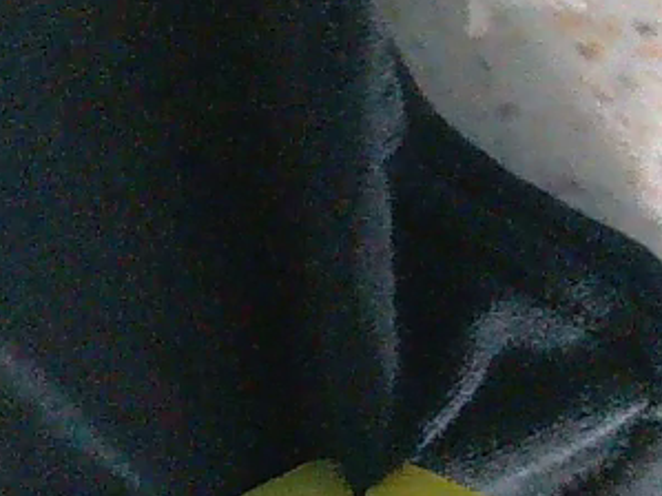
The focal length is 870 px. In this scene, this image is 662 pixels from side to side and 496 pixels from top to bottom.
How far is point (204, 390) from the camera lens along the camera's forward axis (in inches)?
4.72

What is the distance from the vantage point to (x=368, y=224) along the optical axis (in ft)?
0.342

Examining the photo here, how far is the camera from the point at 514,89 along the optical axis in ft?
0.366

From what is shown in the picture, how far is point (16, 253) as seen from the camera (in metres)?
0.125

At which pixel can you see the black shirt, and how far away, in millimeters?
[38,94], 123 millimeters

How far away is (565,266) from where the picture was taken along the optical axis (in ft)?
0.354

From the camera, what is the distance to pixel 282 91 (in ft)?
0.357

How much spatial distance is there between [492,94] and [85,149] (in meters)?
0.057

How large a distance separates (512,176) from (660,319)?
2.6cm

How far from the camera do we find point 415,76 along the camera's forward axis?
0.114m

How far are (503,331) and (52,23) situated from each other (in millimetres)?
75

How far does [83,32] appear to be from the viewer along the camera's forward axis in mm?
121

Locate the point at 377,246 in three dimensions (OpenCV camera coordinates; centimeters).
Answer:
(0.6, 0.0, 10.5)

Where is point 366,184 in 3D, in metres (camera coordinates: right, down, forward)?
(0.004, -0.008, 0.104)
